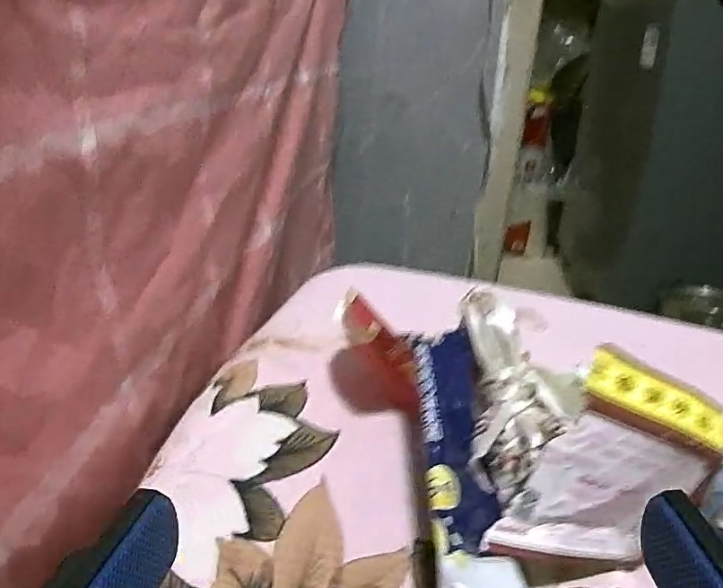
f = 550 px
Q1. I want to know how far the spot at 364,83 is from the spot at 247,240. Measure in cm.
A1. Looks like 41cm.

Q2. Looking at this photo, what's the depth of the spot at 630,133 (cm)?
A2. The depth is 110cm.

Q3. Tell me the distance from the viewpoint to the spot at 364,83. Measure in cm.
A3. About 70cm from the camera.

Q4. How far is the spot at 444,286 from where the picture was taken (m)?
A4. Its depth is about 0.36m.

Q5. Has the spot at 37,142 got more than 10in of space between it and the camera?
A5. No.

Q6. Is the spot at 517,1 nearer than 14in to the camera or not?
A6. No.

